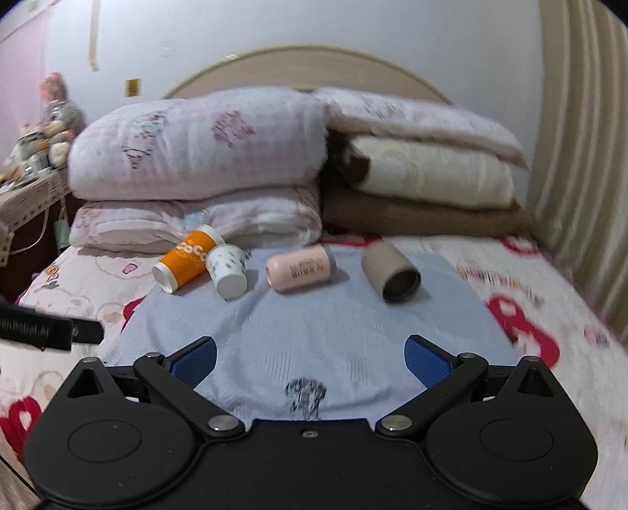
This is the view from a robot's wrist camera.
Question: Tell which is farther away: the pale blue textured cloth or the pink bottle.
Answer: The pink bottle.

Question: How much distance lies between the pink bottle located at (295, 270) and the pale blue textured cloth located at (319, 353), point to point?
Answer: 6.0 inches.

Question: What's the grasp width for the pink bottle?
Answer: 2.4 inches.

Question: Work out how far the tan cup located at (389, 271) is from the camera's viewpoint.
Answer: 17.9 inches.

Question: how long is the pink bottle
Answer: 4.8 inches.

